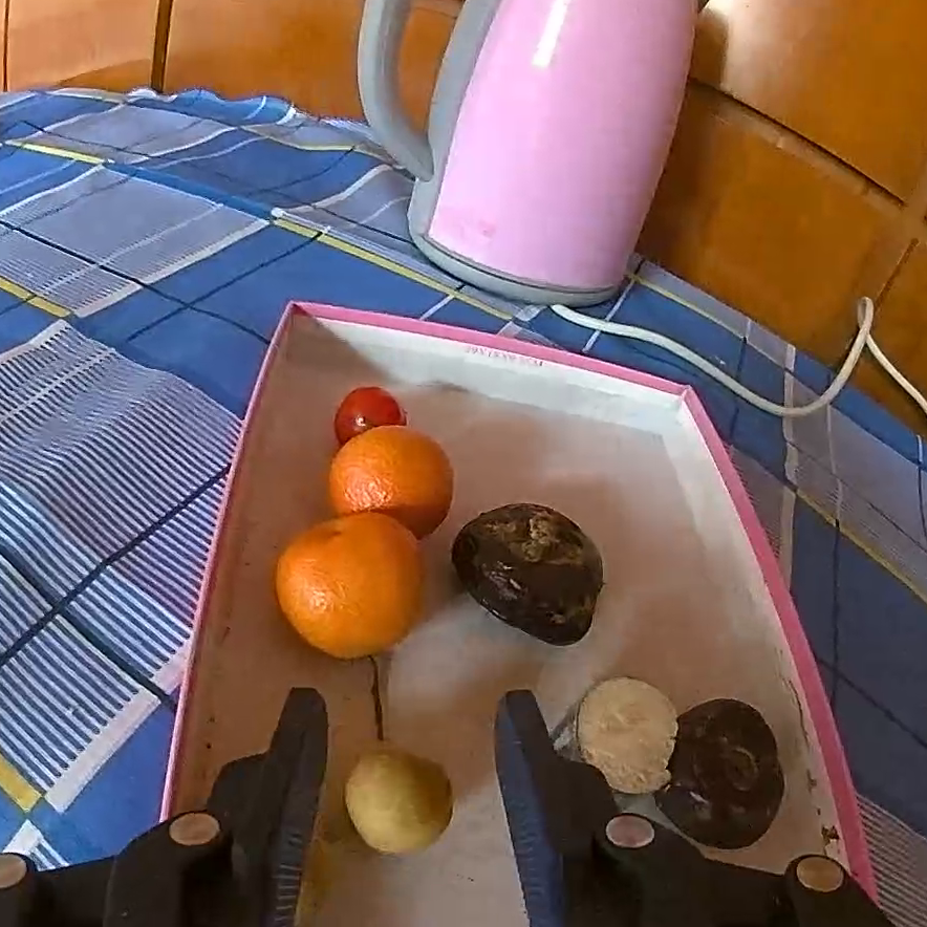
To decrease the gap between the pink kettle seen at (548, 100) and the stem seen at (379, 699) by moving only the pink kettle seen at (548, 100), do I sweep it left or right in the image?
left
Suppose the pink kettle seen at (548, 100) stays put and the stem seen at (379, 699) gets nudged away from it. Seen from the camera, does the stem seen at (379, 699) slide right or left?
left
